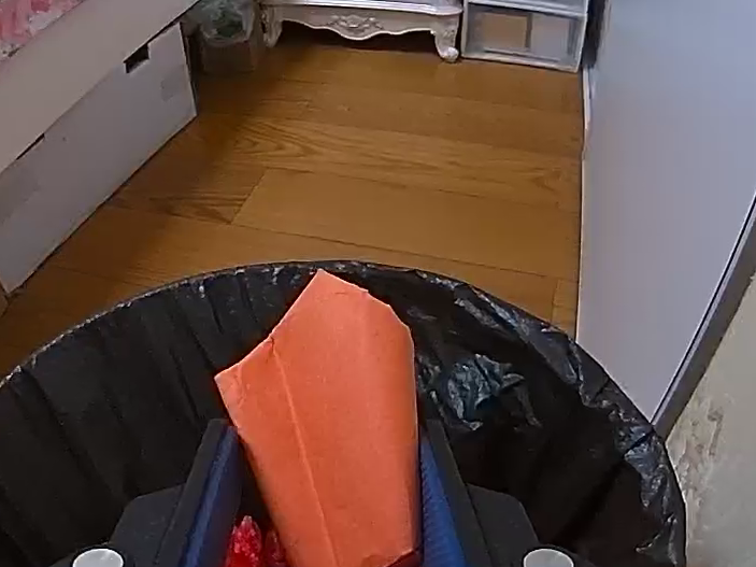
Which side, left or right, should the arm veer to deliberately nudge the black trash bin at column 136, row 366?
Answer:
Left.
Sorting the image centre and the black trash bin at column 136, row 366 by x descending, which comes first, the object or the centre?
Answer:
The centre.
